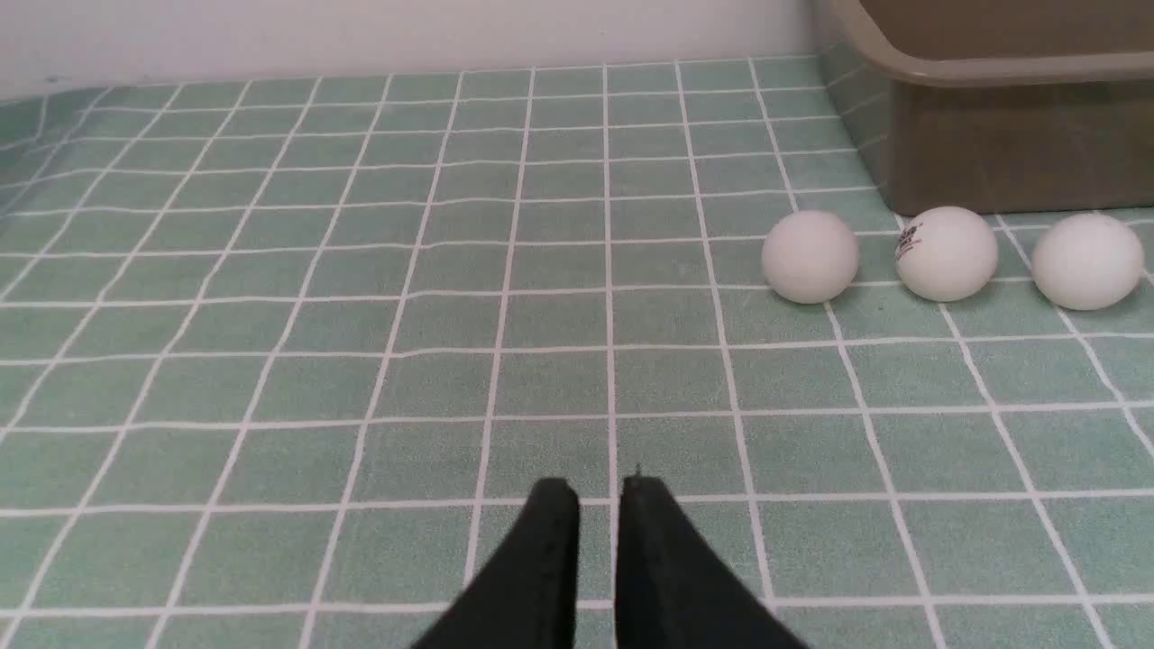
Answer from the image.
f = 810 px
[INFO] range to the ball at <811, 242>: 34.0 centimetres
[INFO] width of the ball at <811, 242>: 3.9 centimetres
